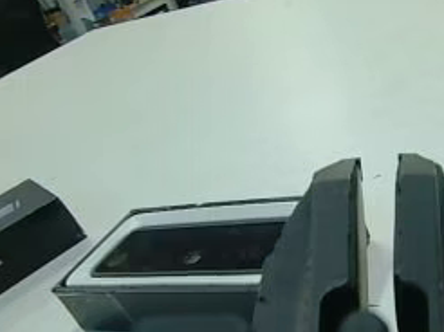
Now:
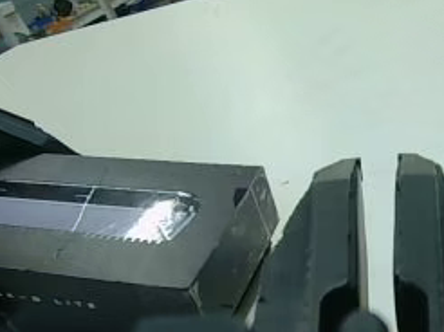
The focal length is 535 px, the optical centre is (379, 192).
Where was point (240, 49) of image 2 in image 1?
[316, 40]
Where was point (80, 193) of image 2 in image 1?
moved
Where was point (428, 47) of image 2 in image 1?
out of view
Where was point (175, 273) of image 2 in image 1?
hidden
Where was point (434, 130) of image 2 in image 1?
out of view
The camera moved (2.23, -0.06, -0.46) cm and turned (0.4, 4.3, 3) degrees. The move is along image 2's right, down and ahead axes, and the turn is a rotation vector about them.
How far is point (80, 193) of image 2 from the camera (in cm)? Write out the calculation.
Match in image 1: it moved, so can't triangulate
Depth by eye ≈ 18.7 cm
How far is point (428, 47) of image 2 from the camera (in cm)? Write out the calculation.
Match in image 1: out of view, so can't triangulate
Depth by eye ≈ 32.3 cm
